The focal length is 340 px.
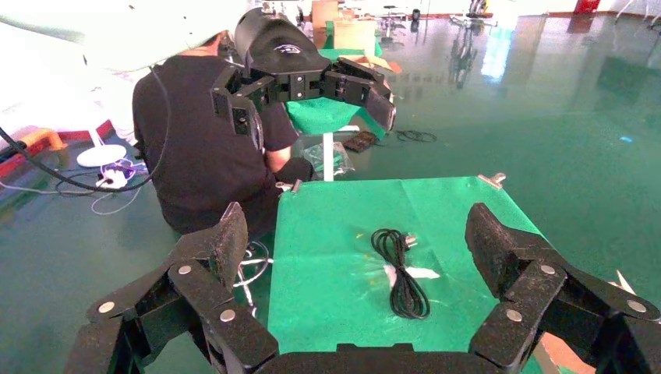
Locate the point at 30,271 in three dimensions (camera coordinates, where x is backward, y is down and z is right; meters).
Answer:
(-1.798, 0.431, -1.612)

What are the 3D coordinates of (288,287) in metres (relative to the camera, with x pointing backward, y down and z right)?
(-0.656, 0.186, -0.085)

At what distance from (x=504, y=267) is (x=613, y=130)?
3490 mm

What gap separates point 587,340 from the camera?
0.092 m

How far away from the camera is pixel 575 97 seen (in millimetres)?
3298

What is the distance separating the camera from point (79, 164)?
2456 millimetres

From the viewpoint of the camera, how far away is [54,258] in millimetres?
1883

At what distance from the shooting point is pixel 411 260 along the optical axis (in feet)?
2.317

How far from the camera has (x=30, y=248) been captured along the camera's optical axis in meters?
1.936

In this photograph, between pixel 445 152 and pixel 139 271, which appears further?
pixel 445 152

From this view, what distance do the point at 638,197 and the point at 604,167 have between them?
0.338 metres

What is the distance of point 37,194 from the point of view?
2.404 meters

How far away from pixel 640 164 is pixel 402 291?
2631 millimetres

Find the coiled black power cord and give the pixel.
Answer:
(402,268)

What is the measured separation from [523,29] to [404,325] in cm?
646.2

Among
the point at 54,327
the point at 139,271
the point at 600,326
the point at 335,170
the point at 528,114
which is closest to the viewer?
the point at 600,326

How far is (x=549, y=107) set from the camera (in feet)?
10.296

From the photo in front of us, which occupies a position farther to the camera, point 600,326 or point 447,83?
point 447,83
